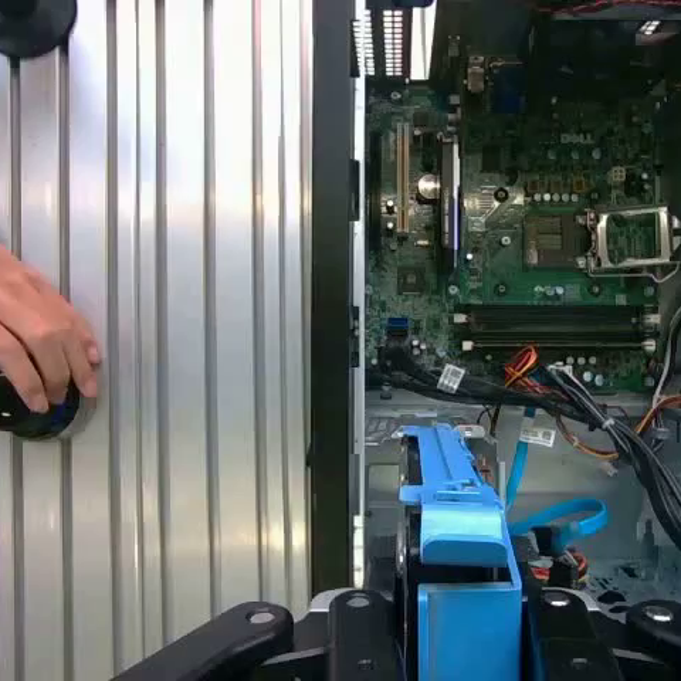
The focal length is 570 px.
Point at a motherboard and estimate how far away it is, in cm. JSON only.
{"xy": [504, 227], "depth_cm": 44.9}
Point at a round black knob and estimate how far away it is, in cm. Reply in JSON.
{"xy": [3, 410], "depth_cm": 40.6}
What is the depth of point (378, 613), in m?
0.10
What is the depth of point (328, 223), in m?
0.29
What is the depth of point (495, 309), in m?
0.44
